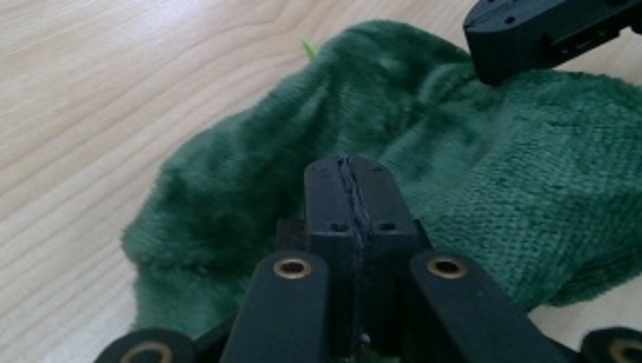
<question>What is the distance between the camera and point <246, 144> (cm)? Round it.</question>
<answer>14 centimeters</answer>
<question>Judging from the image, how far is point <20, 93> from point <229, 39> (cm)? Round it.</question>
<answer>10 centimeters</answer>
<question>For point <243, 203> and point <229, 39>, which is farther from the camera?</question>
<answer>point <229, 39></answer>
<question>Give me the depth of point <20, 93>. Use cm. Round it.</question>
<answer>20 centimeters</answer>
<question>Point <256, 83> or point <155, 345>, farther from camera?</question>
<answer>point <256, 83></answer>
